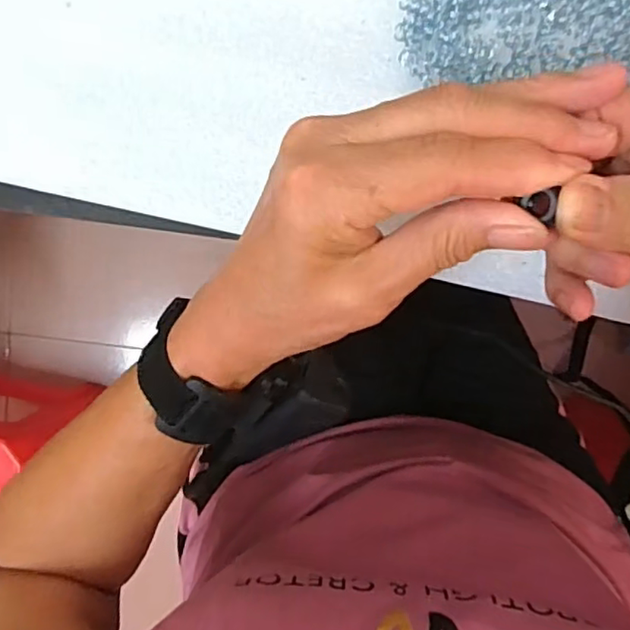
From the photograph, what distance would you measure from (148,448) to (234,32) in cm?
20.2

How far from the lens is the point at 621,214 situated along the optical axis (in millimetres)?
196

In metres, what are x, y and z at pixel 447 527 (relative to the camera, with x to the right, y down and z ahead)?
(0.076, 0.122, 0.339)

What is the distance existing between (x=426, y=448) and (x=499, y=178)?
0.27 meters

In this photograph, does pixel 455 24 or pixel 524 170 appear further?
pixel 455 24

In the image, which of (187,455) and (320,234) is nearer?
(320,234)

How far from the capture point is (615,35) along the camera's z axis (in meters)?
0.29

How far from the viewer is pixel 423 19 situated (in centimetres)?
29.2

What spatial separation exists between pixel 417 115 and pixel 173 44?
0.16 metres

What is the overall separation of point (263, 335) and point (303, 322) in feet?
0.06

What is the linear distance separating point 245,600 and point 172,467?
2.84 inches

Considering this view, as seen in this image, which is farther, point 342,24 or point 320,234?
point 342,24

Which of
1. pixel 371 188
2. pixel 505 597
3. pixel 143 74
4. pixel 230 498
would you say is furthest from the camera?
pixel 230 498

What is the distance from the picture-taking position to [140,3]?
302 mm

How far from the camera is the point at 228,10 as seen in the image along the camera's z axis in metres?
0.30

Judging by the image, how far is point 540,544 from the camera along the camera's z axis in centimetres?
33.7

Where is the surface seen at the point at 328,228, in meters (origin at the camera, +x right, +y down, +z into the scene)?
(0.004, -0.026, 0.190)

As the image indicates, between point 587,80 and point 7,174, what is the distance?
0.896 feet

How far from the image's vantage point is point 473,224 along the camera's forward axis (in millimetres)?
198

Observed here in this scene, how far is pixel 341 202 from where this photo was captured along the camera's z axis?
0.613ft

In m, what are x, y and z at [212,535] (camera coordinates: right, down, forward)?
(-0.076, 0.163, 0.435)

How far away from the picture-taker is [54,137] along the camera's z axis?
1.017 feet

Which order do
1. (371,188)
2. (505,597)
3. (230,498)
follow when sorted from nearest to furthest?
1. (371,188)
2. (505,597)
3. (230,498)
